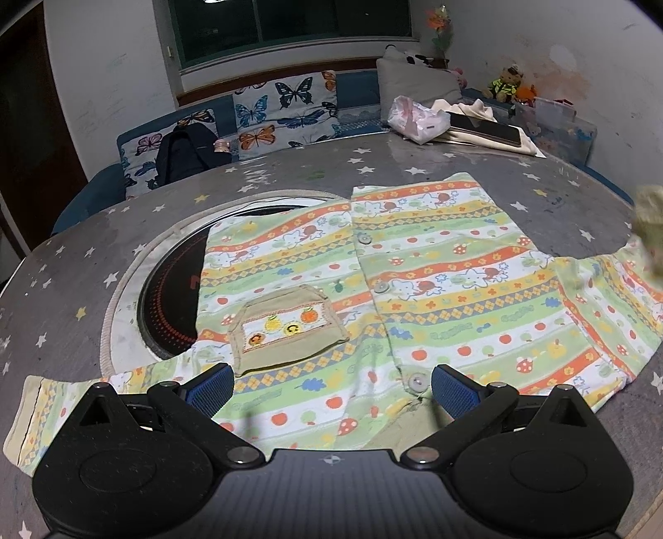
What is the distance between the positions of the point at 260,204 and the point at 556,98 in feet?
6.128

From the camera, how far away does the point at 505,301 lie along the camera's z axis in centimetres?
21.7

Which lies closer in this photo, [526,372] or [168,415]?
[168,415]

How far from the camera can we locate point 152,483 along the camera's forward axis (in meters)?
0.044

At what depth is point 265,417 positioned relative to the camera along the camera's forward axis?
175mm

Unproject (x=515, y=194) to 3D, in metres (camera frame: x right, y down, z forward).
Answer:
(0.246, -0.131, 0.349)

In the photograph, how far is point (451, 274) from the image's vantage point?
245 millimetres

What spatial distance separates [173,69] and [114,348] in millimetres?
2272

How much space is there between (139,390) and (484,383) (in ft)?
0.799

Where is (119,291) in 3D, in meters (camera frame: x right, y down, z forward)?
(-0.249, -0.001, 0.295)

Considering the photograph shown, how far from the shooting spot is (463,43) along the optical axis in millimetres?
1604

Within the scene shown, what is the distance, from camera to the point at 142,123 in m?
1.477

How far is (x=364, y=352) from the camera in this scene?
0.630 ft

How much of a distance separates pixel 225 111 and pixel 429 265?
1.768 m

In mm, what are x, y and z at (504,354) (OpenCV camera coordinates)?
(117, 43, 184)

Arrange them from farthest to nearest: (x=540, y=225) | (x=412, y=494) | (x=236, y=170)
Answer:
(x=236, y=170), (x=540, y=225), (x=412, y=494)

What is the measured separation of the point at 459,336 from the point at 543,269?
0.368 feet

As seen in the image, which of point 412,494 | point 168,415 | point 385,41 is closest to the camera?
point 412,494

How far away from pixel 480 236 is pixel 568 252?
0.349 ft

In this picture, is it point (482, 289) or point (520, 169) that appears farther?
point (520, 169)

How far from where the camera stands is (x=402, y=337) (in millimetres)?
197

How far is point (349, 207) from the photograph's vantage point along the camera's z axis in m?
0.330

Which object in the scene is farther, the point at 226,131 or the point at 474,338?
the point at 226,131
